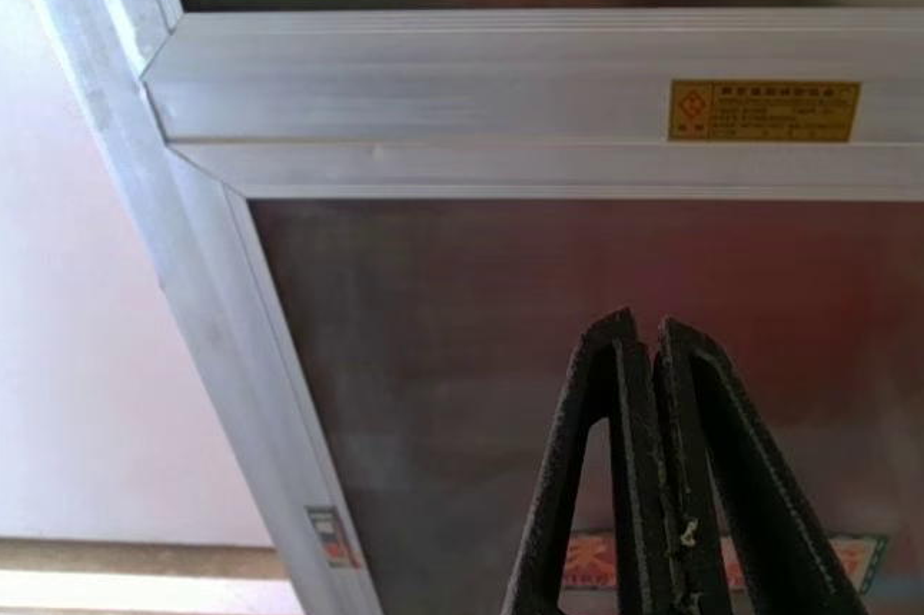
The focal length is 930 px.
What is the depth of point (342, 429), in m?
0.643
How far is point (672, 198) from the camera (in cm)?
47.4
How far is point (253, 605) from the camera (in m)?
1.207
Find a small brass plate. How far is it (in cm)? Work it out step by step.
Position in the image: (765, 112)
Edge pixels: (668, 111), (857, 111)
Size in pixels = 857 − 668 = 189 px
True size ≈ 8.8 cm
Depth = focal length × true size ÷ size in pixels = 930 × 8.8 ÷ 189 = 43.3 cm
